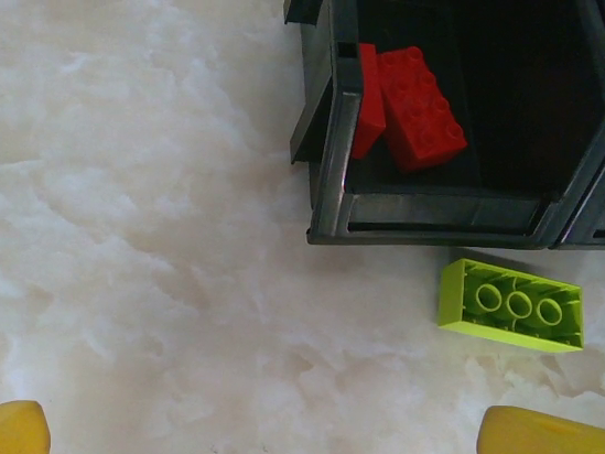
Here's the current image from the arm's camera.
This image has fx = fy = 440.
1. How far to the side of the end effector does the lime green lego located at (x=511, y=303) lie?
12 cm to the right
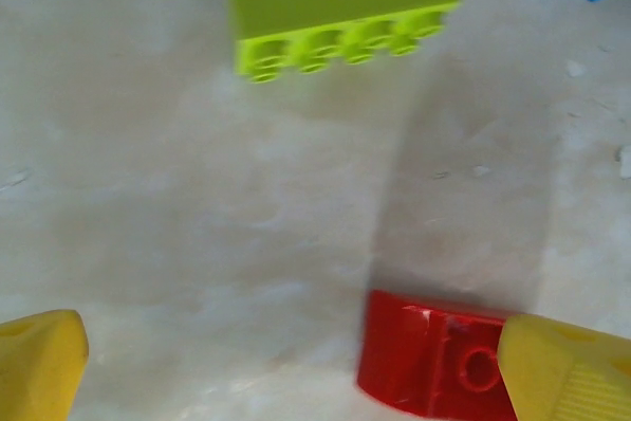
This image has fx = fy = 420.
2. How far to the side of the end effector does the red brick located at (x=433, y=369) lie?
4 cm to the right
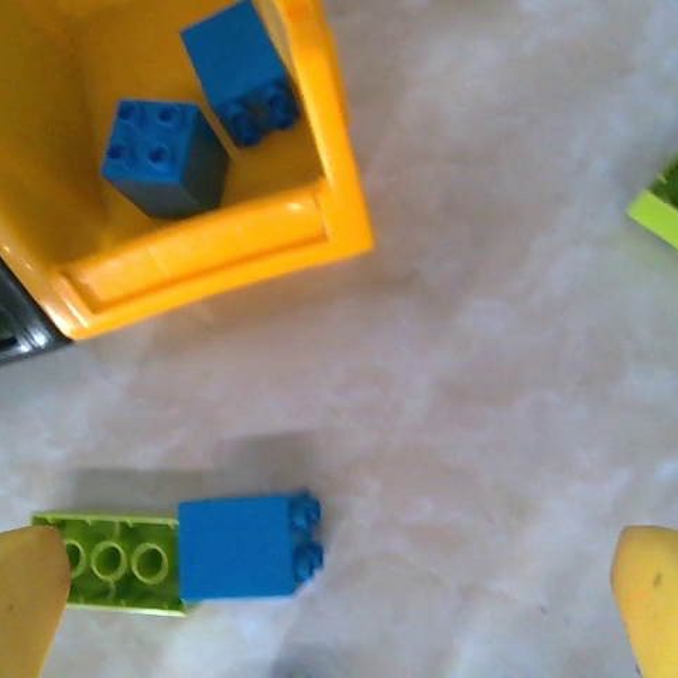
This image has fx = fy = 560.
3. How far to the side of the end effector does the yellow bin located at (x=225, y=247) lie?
4 cm to the left
